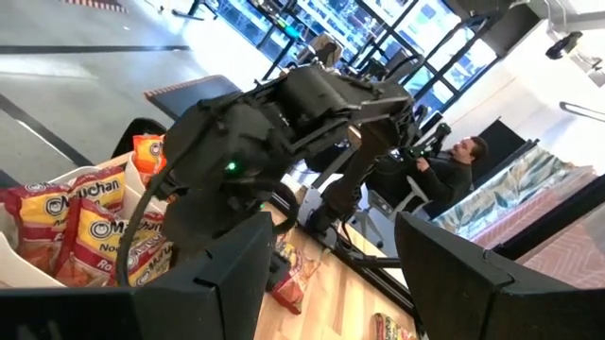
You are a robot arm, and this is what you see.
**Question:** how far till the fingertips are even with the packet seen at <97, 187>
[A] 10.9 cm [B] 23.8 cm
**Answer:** B

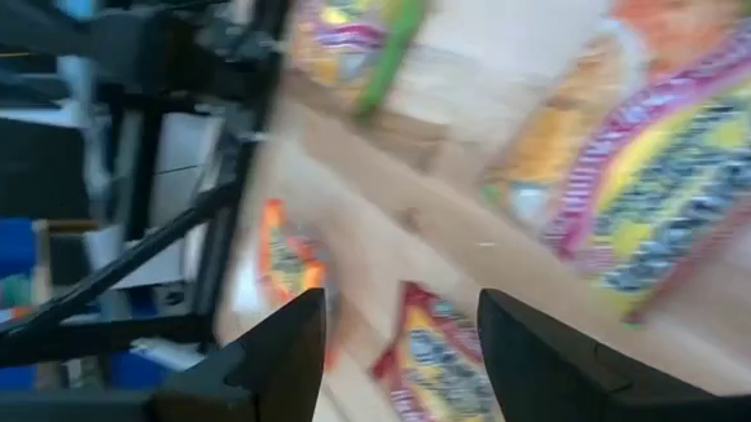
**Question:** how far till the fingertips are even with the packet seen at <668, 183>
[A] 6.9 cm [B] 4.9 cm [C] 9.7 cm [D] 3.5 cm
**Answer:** A

